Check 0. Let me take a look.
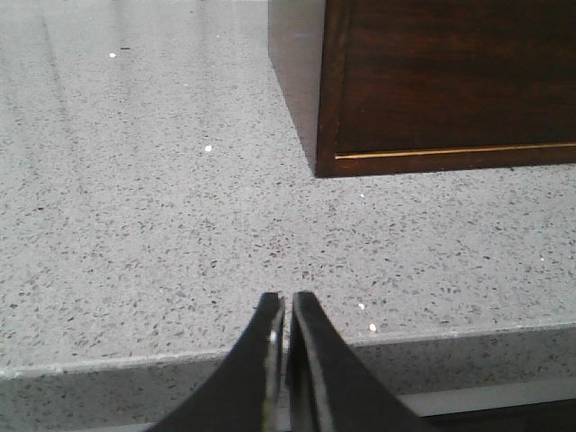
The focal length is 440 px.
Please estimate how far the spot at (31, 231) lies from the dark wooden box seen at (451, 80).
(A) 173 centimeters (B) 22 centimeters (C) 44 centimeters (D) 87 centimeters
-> B
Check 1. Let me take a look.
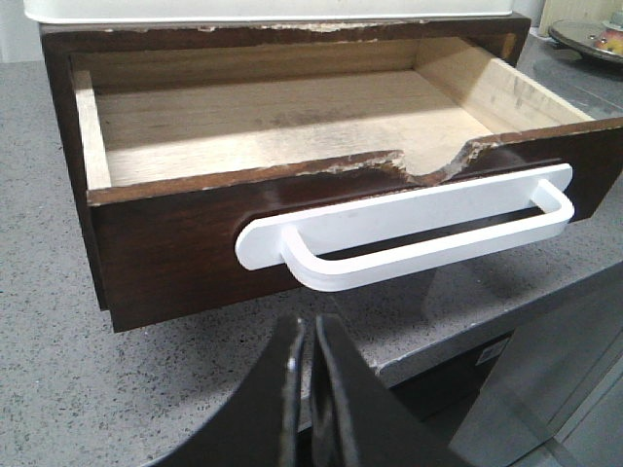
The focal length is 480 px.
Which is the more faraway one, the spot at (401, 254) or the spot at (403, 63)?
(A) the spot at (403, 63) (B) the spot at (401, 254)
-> A
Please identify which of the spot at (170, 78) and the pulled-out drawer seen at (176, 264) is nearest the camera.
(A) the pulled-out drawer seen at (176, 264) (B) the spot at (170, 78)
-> A
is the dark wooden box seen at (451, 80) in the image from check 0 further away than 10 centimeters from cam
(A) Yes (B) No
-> A
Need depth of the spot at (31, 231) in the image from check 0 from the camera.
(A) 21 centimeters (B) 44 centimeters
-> A
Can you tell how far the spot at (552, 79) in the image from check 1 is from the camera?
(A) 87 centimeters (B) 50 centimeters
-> A
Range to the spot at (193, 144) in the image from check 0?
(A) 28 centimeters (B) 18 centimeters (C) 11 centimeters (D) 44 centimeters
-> A
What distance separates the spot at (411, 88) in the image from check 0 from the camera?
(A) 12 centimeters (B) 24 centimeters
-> B
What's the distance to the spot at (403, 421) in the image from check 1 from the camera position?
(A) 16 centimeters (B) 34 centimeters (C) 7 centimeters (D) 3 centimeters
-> C
